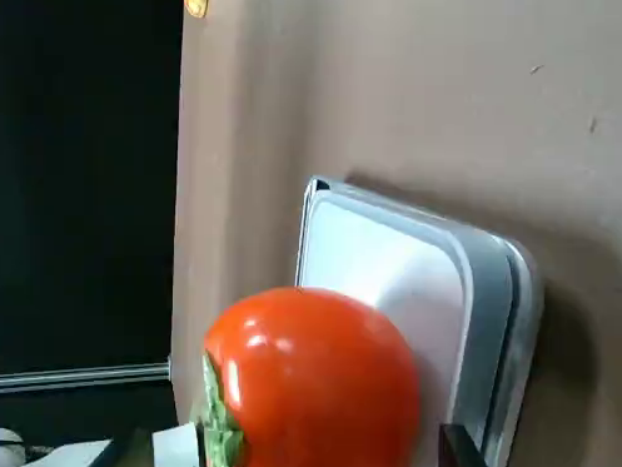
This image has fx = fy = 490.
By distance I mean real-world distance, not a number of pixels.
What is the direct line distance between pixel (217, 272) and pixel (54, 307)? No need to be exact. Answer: 833 mm
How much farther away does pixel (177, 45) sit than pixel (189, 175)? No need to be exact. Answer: 207 mm
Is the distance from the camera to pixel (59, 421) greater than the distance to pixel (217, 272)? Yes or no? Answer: yes
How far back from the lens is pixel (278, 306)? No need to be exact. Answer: 156 mm
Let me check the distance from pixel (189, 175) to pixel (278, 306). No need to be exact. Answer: 944 mm
